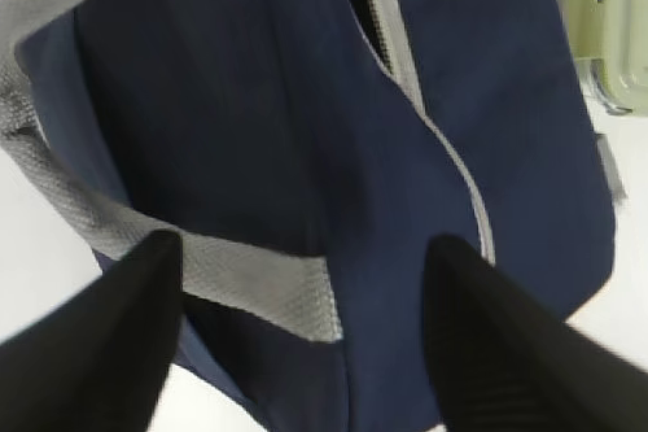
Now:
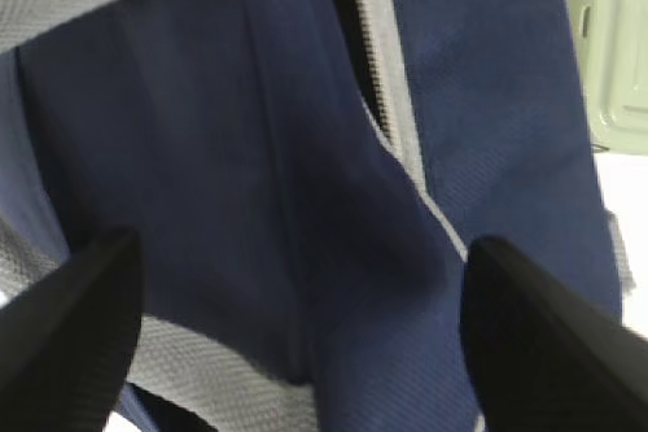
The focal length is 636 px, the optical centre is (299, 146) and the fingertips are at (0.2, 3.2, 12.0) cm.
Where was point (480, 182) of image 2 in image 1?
[473, 99]
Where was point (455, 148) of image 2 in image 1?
[448, 68]
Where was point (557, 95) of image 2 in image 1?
[540, 25]
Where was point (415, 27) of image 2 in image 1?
out of view
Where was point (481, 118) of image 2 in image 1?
[471, 43]
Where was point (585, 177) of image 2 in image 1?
[569, 95]
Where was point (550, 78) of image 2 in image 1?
[533, 11]
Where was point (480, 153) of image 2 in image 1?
[471, 74]
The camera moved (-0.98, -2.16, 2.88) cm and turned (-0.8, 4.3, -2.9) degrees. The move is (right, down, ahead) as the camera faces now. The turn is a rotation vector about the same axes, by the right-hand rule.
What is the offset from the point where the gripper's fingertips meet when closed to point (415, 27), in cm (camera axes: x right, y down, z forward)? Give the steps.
In image 1: out of view, so can't triangulate
Depth by eye ~ 14.8 cm
Right of the camera = (x - centre x) * depth / focal length = (415 - 299) * 14.8 / 636 = 2.7 cm
Down from the camera = (y - centre y) * depth / focal length = (27 - 146) * 14.8 / 636 = -2.8 cm
From the fingertips = (right, down, depth) - fingertips = (2.7, -2.8, 14.8) - (0.2, 3.2, 12.0) = (2.5, -6.0, 2.8) cm
Between the fingers? no
